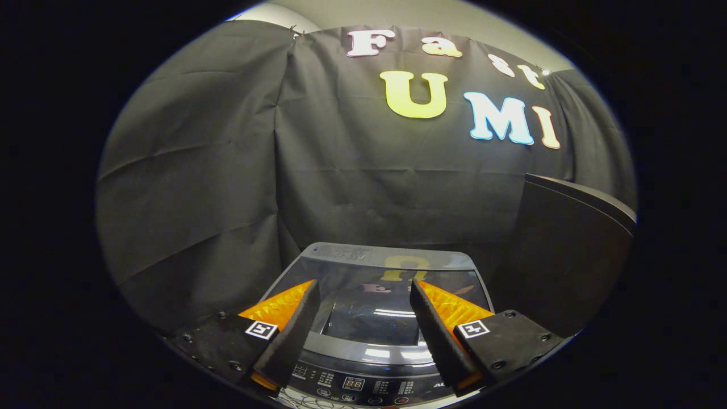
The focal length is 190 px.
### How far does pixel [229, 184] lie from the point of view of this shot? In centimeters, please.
49.6 cm

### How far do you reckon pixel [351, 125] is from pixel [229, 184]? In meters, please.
0.545 m

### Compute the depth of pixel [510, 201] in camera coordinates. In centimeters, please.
72.2 cm

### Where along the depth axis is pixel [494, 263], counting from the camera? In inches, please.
32.9 in

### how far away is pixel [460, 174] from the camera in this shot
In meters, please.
0.747 m

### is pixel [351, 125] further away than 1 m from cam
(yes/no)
no

